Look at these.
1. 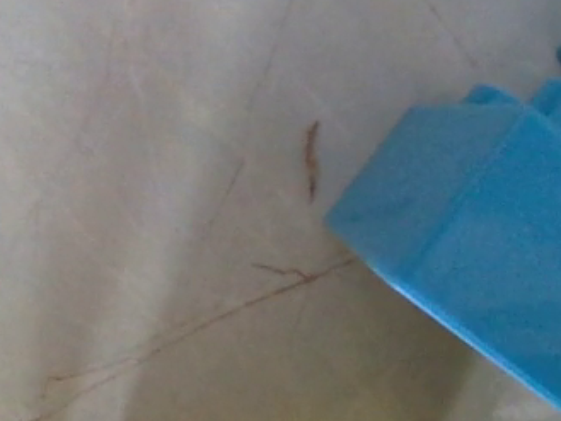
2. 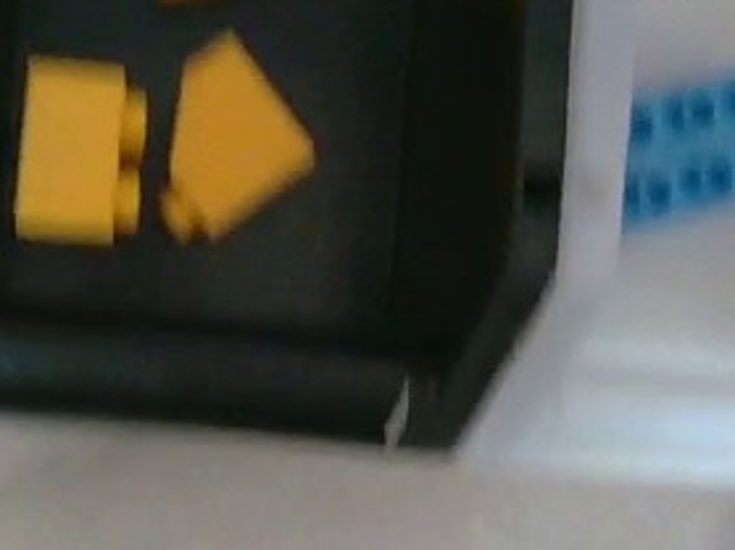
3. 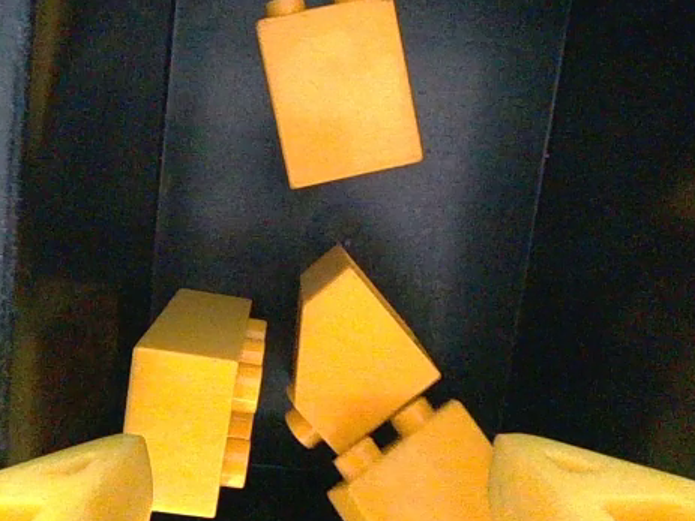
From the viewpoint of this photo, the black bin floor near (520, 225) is 0.16m away.
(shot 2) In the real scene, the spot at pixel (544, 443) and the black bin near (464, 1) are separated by 0.10m, point to point.
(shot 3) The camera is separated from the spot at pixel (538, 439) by 0.09m.
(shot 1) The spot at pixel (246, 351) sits 0.09m from the camera.
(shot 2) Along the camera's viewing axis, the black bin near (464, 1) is 0.22m out.
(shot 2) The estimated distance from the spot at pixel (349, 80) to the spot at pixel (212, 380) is 0.09m.
